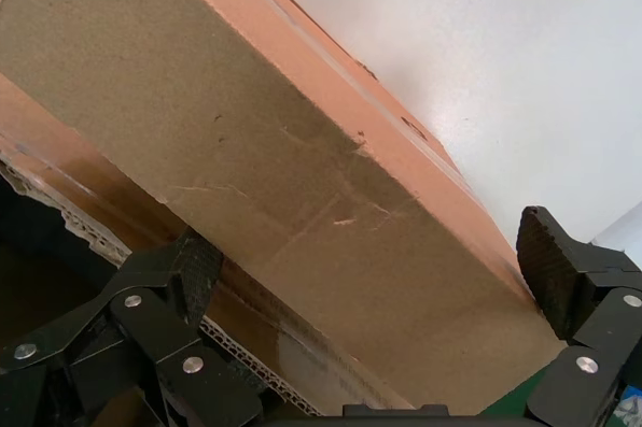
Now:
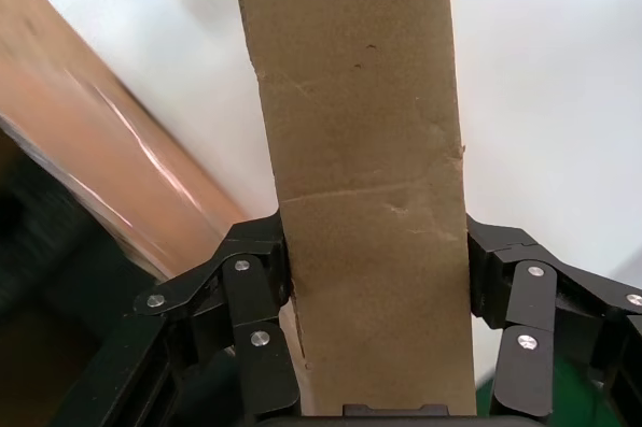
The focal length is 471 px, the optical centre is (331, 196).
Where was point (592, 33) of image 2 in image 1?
out of view
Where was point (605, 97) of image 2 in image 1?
out of view
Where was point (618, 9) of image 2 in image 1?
out of view
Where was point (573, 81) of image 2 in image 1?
out of view
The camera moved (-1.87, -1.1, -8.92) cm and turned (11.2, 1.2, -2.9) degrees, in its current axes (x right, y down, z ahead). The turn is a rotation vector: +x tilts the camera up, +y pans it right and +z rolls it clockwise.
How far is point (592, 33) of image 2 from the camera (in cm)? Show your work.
Same point in image 1: out of view, so can't triangulate
Estimated depth: about 39.5 cm
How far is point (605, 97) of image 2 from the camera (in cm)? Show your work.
Same point in image 1: out of view, so can't triangulate
Estimated depth: about 40.6 cm
